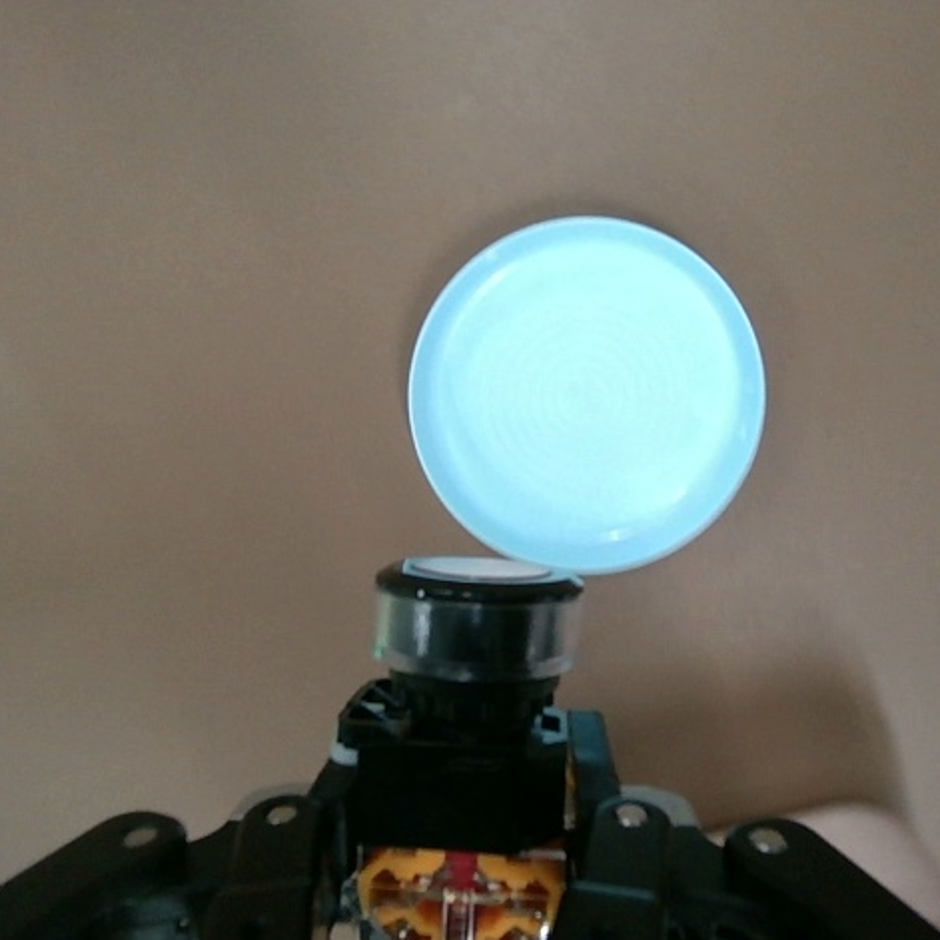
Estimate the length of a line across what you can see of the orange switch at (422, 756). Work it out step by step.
Actual size ≈ 4.2 cm
Edges: (340, 756), (575, 756)
Size in the image = 575 − 340 = 235 px
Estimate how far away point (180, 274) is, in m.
0.408
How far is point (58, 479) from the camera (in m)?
0.438
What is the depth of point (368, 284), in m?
0.408
